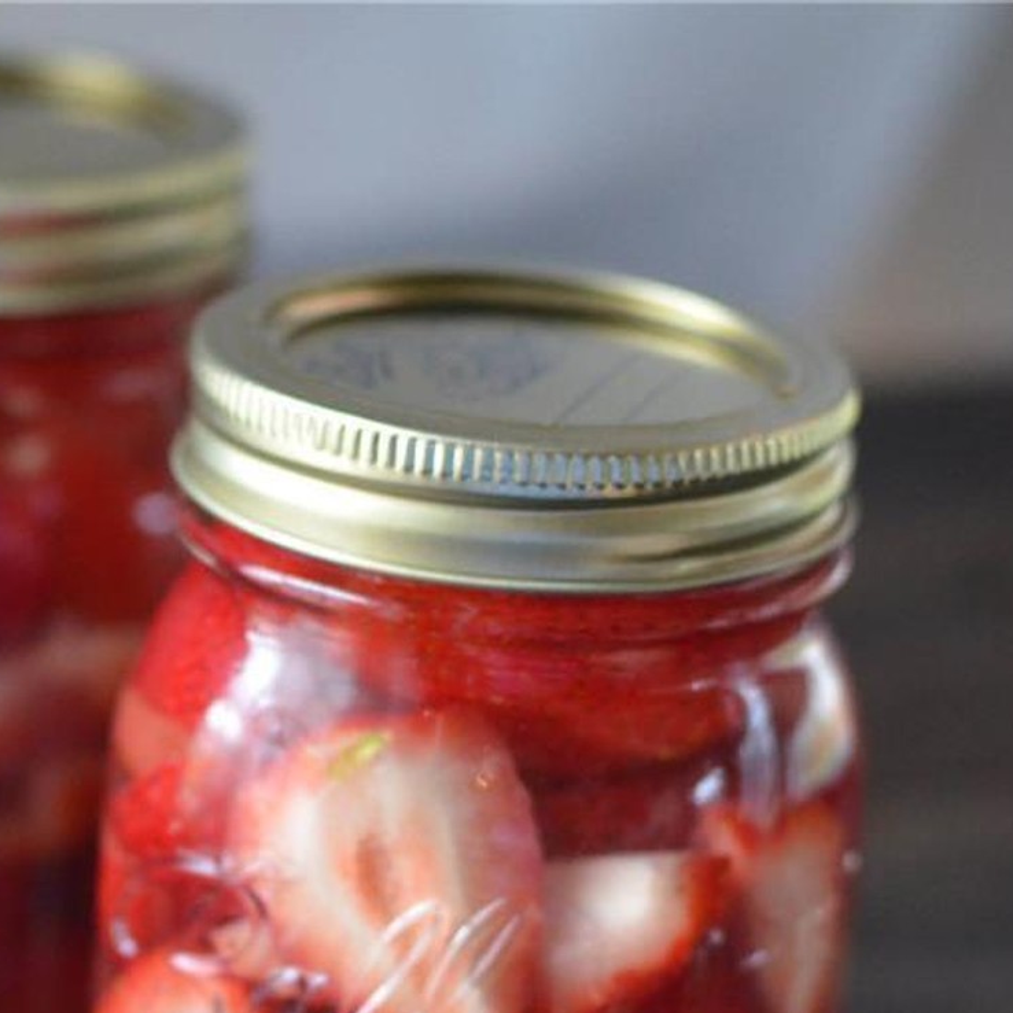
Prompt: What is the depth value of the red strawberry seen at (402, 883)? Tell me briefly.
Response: About 0.453 meters.

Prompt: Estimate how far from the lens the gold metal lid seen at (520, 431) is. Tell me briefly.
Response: Approximately 0.447 meters.

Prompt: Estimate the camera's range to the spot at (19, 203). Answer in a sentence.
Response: That's 0.522 meters.

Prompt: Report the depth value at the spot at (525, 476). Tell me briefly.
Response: 0.442 meters, roughly.

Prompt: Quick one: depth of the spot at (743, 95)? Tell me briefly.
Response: Roughly 0.731 meters from the viewpoint.

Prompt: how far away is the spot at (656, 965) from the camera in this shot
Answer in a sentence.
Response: It's about 0.456 meters away.

